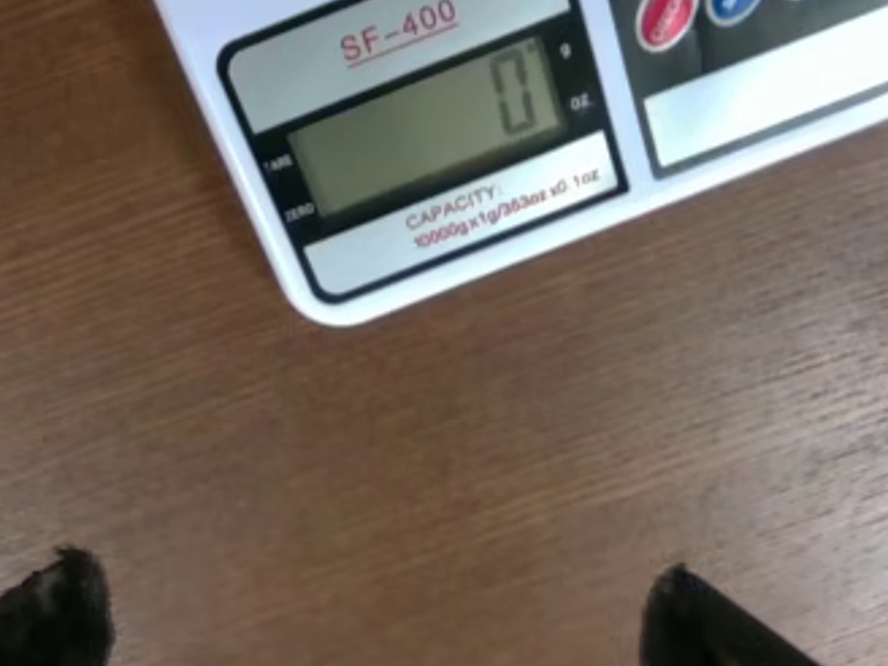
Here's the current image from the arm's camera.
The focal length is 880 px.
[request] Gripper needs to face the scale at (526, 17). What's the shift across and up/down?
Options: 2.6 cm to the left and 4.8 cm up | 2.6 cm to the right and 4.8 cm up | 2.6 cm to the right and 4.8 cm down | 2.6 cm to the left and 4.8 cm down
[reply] 2.6 cm to the right and 4.8 cm up
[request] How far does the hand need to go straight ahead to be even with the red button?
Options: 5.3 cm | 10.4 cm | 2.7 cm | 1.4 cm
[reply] 10.4 cm
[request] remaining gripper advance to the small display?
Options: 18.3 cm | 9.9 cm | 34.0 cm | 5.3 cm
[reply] 9.9 cm
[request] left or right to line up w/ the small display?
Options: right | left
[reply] right
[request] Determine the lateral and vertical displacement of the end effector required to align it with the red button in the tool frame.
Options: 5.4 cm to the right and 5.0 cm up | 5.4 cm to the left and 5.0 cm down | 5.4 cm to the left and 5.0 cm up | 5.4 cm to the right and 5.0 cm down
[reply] 5.4 cm to the right and 5.0 cm up
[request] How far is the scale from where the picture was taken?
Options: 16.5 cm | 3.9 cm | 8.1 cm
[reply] 16.5 cm
